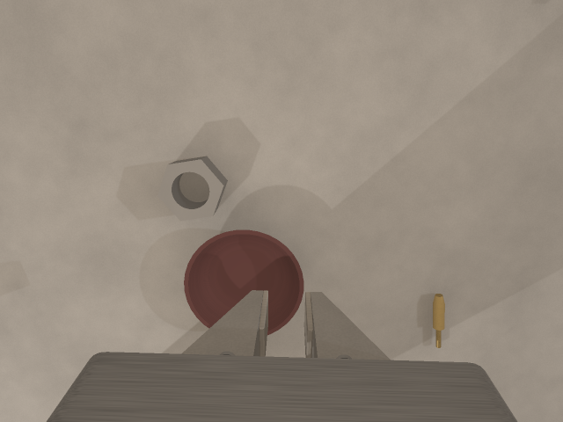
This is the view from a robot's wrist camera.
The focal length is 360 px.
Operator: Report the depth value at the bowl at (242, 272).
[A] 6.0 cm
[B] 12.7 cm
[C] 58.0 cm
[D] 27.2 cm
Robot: [D] 27.2 cm
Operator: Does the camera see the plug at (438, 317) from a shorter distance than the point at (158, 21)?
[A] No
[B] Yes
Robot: [A] No
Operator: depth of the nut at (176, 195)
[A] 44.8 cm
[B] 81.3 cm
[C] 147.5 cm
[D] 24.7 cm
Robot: [D] 24.7 cm
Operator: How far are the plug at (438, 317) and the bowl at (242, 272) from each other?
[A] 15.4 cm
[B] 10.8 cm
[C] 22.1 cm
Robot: [A] 15.4 cm
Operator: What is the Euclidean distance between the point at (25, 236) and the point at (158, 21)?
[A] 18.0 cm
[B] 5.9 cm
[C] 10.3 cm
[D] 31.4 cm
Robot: [A] 18.0 cm
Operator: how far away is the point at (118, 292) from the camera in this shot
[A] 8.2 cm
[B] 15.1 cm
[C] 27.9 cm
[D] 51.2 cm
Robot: [C] 27.9 cm
